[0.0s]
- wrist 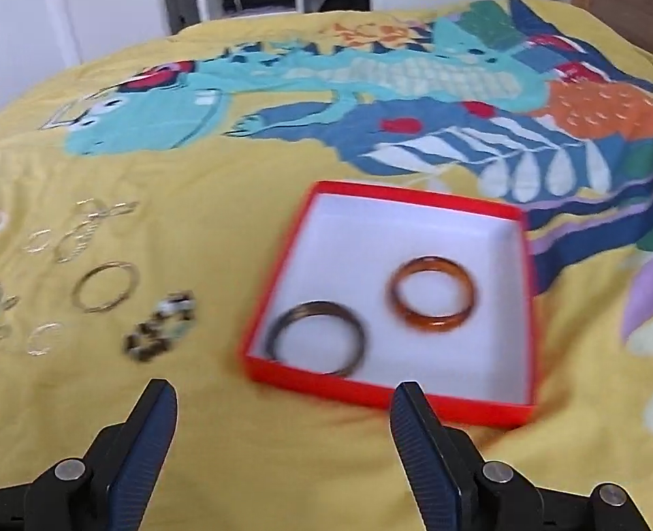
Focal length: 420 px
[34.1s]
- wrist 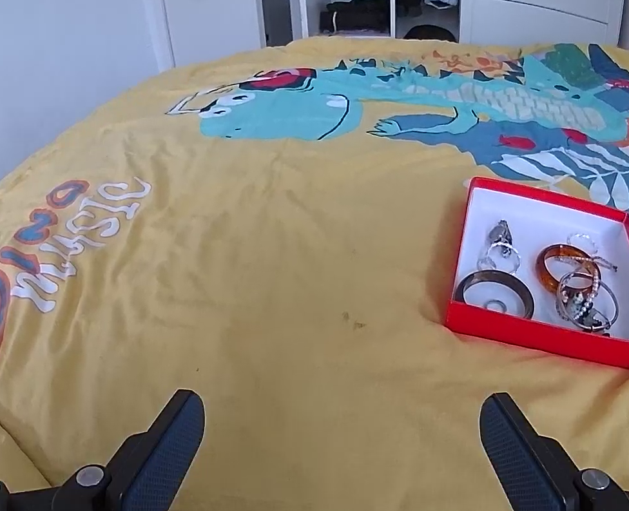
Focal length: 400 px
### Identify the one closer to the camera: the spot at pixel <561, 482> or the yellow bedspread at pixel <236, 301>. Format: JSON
{"answer": "spot at pixel <561, 482>"}

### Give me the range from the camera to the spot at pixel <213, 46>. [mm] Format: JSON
{"answer_mm": 2039}

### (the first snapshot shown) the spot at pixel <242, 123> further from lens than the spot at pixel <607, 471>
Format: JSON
{"answer": true}

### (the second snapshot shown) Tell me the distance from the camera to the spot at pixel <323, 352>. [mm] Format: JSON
{"answer_mm": 316}

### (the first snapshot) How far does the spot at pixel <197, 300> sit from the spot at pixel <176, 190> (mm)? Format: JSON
{"answer_mm": 188}

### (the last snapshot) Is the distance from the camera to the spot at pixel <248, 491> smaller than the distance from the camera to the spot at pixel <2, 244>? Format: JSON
{"answer": true}

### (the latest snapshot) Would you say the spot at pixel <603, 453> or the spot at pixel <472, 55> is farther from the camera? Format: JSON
{"answer": "spot at pixel <472, 55>"}

